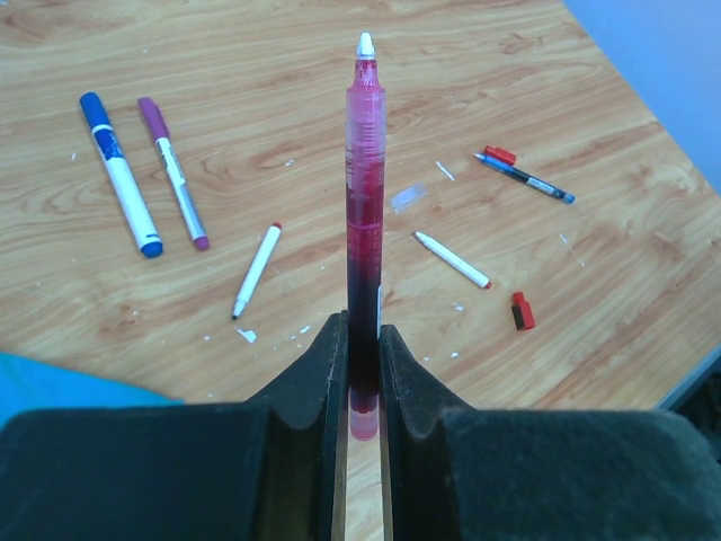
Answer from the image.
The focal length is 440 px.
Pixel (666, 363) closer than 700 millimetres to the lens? yes
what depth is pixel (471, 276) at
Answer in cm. I'd estimate 39.4 centimetres.
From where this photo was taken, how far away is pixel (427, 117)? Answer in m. 0.464 metres, roughly.
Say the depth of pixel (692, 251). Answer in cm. Maybe 51.4 centimetres.
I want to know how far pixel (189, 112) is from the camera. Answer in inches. Maybe 14.9 inches.
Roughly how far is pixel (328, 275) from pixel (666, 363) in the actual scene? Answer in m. Roughly 0.349 metres in a straight line.
